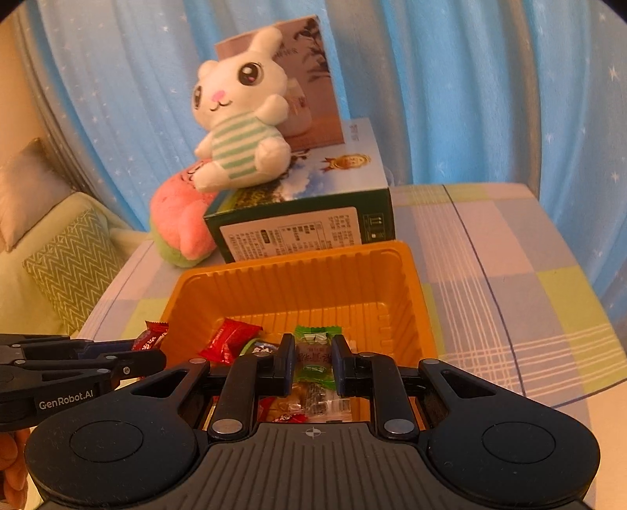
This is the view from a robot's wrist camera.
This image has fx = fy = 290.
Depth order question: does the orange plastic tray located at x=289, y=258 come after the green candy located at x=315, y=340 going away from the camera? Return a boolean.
true

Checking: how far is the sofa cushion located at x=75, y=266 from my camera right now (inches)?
about 33.5 in

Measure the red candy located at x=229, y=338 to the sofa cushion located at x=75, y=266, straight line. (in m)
about 0.994 m

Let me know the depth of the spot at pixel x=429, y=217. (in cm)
about 41.3 cm

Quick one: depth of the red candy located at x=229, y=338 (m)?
about 0.297 m

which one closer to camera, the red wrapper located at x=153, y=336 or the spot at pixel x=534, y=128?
the red wrapper located at x=153, y=336

